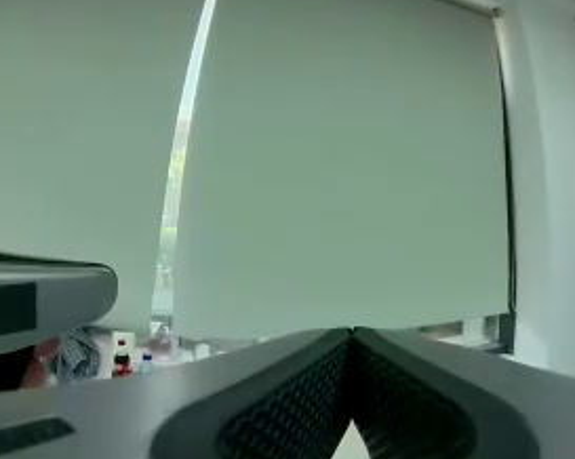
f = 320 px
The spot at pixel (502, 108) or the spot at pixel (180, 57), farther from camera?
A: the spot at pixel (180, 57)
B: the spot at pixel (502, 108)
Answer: B
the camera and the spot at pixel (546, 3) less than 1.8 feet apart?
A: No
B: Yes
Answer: A
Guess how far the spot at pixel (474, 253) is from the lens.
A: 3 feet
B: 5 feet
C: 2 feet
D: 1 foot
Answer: B
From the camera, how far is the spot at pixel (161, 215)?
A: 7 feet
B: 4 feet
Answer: B
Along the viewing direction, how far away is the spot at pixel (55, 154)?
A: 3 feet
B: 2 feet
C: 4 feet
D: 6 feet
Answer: C
